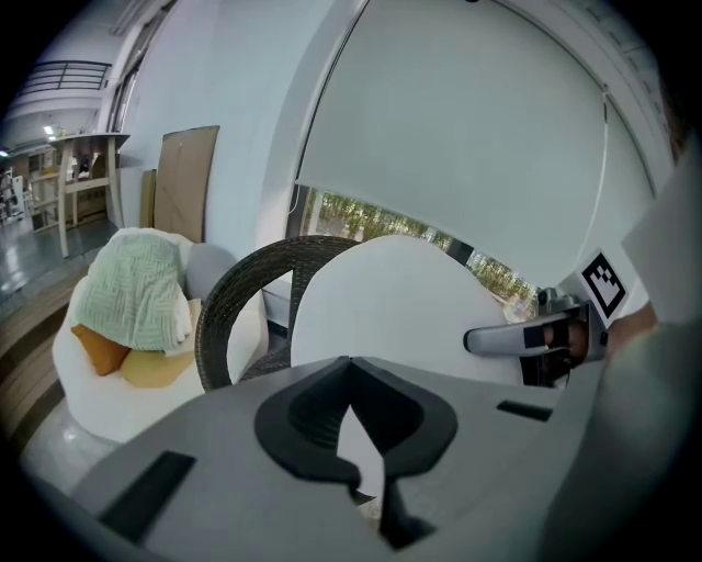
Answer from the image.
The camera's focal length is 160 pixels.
(1) the point at (x=335, y=182) vs the point at (x=205, y=332), which is further away
Solution: the point at (x=335, y=182)
(2) Quick one: depth of the point at (x=420, y=216)?
Solution: approximately 69.0 centimetres
(3) Is the point at (x=217, y=332) farther from the camera than the point at (x=415, y=202)? Return a boolean.
Solution: false
(4) Tell me the distance from the viewpoint to the point at (x=310, y=156).
Solution: approximately 66.5 centimetres
